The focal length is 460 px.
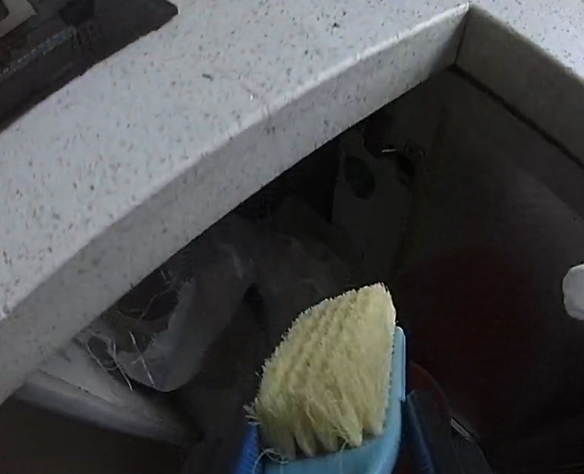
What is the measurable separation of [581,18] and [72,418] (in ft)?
1.482

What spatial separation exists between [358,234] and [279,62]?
38.7cm

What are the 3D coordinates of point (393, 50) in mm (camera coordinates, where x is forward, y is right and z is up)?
(210, 49, 94)

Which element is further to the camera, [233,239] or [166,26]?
[233,239]

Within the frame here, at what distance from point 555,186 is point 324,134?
156 millimetres

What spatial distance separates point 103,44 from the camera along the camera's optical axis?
0.688 feet

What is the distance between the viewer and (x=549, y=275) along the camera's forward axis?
324mm

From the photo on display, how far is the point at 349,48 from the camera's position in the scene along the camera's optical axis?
20.1cm

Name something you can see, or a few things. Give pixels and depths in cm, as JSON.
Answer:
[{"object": "brush", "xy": [333, 378], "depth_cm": 9.8}]

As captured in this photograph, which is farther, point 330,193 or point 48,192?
point 330,193

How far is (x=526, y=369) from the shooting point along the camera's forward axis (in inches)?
17.40

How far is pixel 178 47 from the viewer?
0.681 feet

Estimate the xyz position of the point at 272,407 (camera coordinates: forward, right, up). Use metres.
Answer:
(0.097, -0.005, -0.038)

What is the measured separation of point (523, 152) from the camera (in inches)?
10.36

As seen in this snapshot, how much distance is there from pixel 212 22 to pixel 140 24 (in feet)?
0.128

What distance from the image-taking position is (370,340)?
104mm

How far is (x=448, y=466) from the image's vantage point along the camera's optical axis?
0.240 feet
